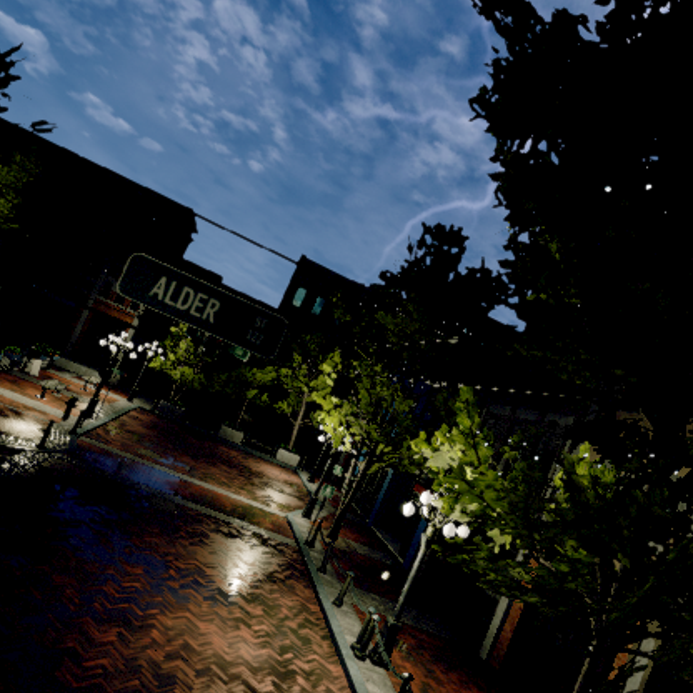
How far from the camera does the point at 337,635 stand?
1049 centimetres

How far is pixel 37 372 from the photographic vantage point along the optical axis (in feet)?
82.2

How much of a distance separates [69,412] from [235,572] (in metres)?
10.3

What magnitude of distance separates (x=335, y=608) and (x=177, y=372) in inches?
808

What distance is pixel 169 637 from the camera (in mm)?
8131

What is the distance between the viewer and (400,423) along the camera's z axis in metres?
17.0

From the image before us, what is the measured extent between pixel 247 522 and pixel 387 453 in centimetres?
512

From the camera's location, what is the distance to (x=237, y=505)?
17744 mm

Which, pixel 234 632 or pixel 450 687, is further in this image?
pixel 450 687

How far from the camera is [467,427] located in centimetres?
755

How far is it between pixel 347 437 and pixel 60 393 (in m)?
13.4

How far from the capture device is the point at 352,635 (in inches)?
426

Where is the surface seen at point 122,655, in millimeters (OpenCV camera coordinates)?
(-3157, 4350, 7182)

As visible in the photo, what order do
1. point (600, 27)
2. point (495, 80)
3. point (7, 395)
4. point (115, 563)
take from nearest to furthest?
1. point (600, 27)
2. point (495, 80)
3. point (115, 563)
4. point (7, 395)

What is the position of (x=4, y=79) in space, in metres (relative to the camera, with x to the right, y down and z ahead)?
(-8.39, -6.51, 13.19)

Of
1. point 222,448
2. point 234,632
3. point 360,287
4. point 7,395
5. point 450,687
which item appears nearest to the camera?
point 234,632

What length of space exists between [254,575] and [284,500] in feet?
31.5

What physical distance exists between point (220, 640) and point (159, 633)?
111 cm

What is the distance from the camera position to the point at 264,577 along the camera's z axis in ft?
40.6

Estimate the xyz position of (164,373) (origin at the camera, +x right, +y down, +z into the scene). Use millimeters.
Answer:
(-12954, 2009, 37302)

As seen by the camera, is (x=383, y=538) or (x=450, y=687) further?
(x=383, y=538)

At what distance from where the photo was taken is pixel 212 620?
9.24 meters

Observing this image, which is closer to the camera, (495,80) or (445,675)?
(495,80)
